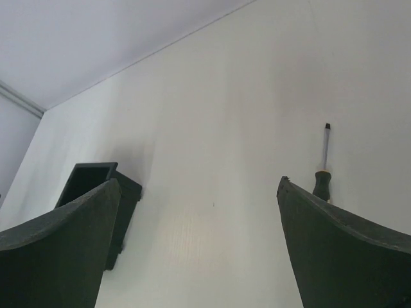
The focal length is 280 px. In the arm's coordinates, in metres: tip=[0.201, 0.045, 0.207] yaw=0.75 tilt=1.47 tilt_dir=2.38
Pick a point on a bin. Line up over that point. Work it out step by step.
Bin: pixel (127, 192)
Where the gripper would land: (299, 253)
Gap right in the picture ≈ -0.248 m
Gap up in the picture ≈ 0.122 m
Picture right, in the arm's axes = (cos(yaw), sin(yaw)) = (cos(0.75), sin(0.75)) = (0.732, 0.682)
Picture up, in the arm's axes = (-sin(yaw), cos(yaw)) = (-0.682, 0.732)
Move = gap right * picture right + gap up * picture up = -0.248 * (0.732, 0.682) + 0.122 * (-0.682, 0.732) = (-0.265, -0.080) m
Target = tip + move = (0.201, 0.045) + (-0.265, -0.080) = (-0.064, -0.035) m
Distance to move = sqrt((-0.265)^2 + (-0.080)^2) = 0.277 m
Lined up to begin with (within 0.02 m)? 0.277 >= 0.02, so no
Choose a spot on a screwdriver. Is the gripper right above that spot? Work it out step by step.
Screwdriver: pixel (324, 157)
Where the gripper would land: (299, 253)
Gap right in the picture ≈ 0.049 m
Gap up in the picture ≈ 0.104 m
Picture right, in the arm's axes = (cos(yaw), sin(yaw)) = (cos(0.75), sin(0.75)) = (0.732, 0.682)
Picture up, in the arm's axes = (-sin(yaw), cos(yaw)) = (-0.682, 0.732)
Move = gap right * picture right + gap up * picture up = 0.049 * (0.732, 0.682) + 0.104 * (-0.682, 0.732) = (-0.035, 0.110) m
Target = tip + move = (0.201, 0.045) + (-0.035, 0.110) = (0.166, 0.155) m
Distance to move = sqrt((-0.035)^2 + 0.110^2) = 0.115 m
Lined up (within 0.02 m)? 0.115 >= 0.02, so no
